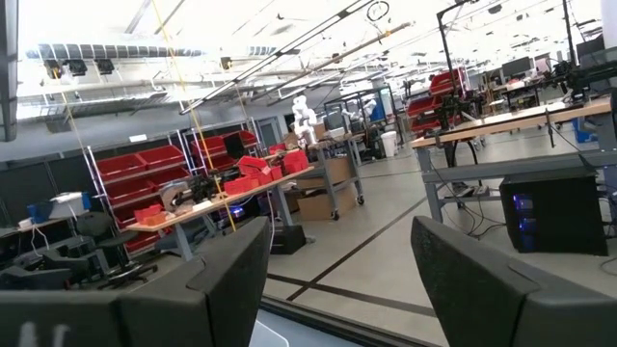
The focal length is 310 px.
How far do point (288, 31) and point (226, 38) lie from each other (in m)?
0.962

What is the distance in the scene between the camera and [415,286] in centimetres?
187.3

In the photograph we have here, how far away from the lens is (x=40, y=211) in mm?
2908

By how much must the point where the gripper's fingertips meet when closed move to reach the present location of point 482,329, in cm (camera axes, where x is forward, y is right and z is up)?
(-4.0, 2.8, -1.6)

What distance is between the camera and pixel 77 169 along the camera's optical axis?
133.50 inches

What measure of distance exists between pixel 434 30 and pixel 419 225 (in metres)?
5.247

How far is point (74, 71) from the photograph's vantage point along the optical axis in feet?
11.571

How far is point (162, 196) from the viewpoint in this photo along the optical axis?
252.5 cm

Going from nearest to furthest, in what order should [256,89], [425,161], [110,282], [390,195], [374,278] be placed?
[374,278], [425,161], [110,282], [390,195], [256,89]

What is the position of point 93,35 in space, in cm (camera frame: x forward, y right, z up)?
(339.4, -237.5, 155.1)

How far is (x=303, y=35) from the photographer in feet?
15.317

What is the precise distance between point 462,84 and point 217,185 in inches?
86.23

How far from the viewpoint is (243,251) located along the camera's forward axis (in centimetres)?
7.6

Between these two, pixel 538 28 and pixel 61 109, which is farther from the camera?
pixel 61 109

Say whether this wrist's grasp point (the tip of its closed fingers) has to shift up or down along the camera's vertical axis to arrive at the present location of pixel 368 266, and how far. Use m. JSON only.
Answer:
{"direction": "down", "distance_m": 0.645}

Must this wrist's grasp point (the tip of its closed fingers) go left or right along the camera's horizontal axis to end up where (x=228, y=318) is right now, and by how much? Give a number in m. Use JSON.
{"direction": "left", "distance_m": 0.028}

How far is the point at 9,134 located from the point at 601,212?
218.12 inches

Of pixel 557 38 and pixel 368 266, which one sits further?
pixel 557 38

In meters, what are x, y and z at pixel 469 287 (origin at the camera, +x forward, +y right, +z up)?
(0.074, 0.038, -0.027)

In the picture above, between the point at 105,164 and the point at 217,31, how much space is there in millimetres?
2236

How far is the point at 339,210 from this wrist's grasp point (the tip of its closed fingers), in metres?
3.509

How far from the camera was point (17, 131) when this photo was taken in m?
3.707

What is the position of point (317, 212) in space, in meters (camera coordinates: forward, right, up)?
(3.605, 0.094, -0.424)

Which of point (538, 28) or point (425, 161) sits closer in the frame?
point (425, 161)

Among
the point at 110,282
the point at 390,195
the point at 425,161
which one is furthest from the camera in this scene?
the point at 390,195

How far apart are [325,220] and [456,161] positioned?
152.7cm

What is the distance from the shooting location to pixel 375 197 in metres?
3.949
